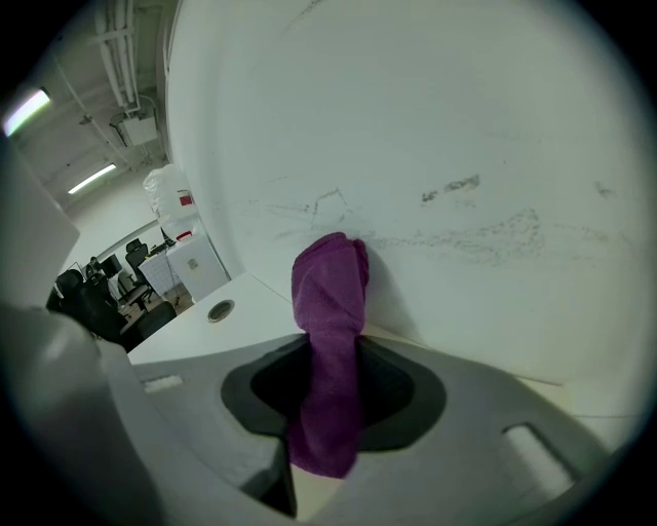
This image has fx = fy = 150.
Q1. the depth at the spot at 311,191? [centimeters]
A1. Its depth is about 11 centimeters.

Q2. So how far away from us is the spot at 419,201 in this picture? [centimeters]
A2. 7 centimeters, roughly.

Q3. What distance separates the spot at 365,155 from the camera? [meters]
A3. Close to 0.07 meters.

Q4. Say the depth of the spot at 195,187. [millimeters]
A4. The spot at 195,187 sits about 533 millimeters away.

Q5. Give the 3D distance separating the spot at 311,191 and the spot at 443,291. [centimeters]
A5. Approximately 11 centimeters.

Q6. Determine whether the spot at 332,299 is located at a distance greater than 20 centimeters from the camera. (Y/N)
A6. N

